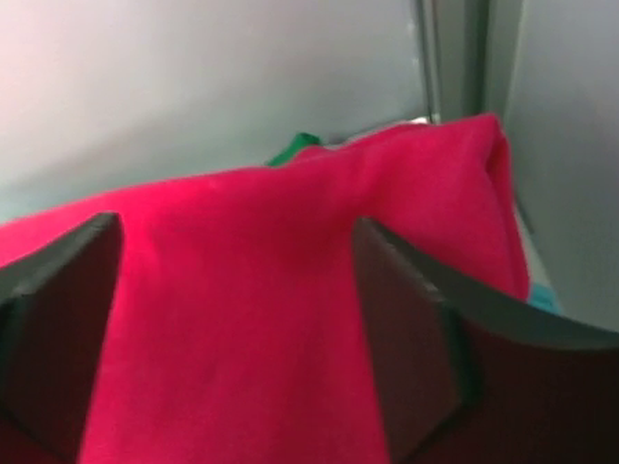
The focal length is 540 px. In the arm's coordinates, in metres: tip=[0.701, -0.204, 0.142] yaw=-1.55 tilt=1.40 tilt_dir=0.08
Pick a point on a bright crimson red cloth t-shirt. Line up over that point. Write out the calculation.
Bright crimson red cloth t-shirt: at (235, 390)
Spot straight below the gripper: (259, 259)
Error right in the picture ≈ -0.010 m
Error up in the picture ≈ -0.038 m
Picture right, in the arm's axes = (cos(yaw), sin(yaw)) = (cos(-1.55), sin(-1.55)) = (0.021, -1.000)
Picture up, in the arm's axes = (-sin(yaw), cos(yaw)) = (1.000, 0.021)
Move = error right * picture right + error up * picture up = -0.010 * (0.021, -1.000) + (-0.038) * (1.000, 0.021) = (-0.038, 0.009) m
New position = tip + move = (0.701, -0.204) + (-0.038, 0.009) = (0.663, -0.195) m
Length of the move = sqrt((-0.038)^2 + 0.009^2) = 0.039 m
Already lined up (within 0.02 m)? 0.039 >= 0.02, so no
